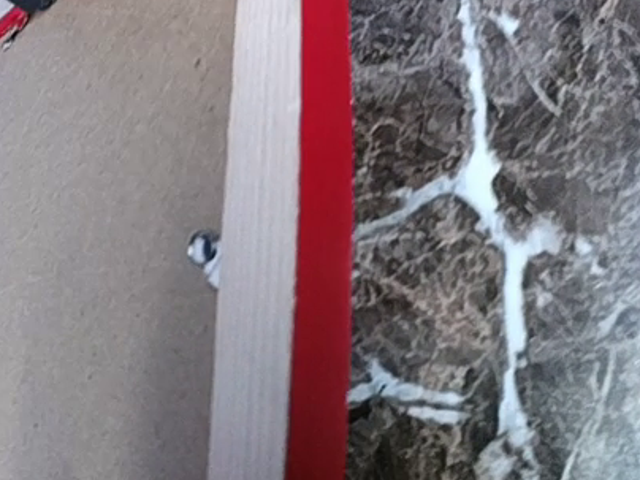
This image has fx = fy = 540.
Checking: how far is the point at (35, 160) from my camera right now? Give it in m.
0.155 m.
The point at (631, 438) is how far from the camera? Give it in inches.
5.1 in.
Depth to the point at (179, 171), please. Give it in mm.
118 mm.
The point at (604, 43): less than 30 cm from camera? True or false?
True.
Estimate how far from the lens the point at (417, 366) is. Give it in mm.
156 mm.
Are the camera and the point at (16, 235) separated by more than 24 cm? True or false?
False.
